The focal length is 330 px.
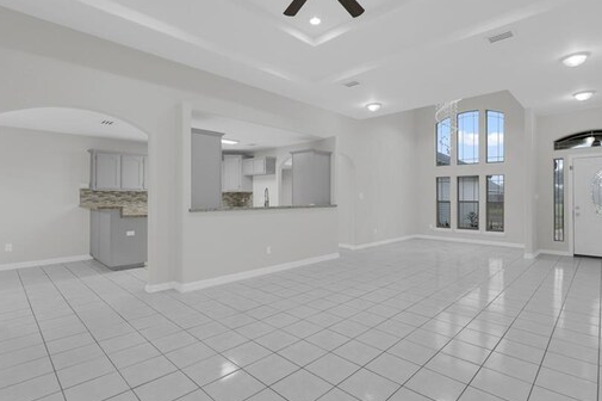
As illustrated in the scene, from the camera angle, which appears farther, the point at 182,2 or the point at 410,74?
the point at 410,74

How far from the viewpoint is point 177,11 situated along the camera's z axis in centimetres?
330

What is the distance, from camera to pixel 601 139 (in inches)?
248

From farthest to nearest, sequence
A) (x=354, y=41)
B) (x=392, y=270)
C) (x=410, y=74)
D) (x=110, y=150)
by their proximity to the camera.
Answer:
1. (x=110, y=150)
2. (x=392, y=270)
3. (x=410, y=74)
4. (x=354, y=41)

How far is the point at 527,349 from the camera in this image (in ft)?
8.52

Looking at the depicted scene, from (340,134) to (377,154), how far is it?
1771 mm

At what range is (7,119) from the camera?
5.67 m

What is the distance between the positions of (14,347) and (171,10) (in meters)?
3.30

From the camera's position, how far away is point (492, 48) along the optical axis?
3.72 metres

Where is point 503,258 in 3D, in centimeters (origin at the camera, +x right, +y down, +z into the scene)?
(405, 114, 646)

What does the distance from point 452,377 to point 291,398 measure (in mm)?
1085

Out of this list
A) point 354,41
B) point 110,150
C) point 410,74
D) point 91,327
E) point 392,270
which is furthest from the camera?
point 110,150

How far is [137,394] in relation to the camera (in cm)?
208

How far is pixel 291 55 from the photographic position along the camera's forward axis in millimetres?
4250

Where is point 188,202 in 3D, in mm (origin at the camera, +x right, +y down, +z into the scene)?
(-1472, 17, 4375)

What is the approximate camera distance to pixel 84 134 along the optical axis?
22.1 feet

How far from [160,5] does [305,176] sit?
3.99 meters

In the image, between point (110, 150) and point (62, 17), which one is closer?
point (62, 17)

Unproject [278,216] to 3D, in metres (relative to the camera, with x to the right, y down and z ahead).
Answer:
(-0.37, 0.26, 5.54)

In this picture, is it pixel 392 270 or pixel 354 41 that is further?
pixel 392 270

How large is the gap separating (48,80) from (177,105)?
1.35 meters

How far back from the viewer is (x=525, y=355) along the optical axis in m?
2.50

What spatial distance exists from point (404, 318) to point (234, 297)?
1984 mm
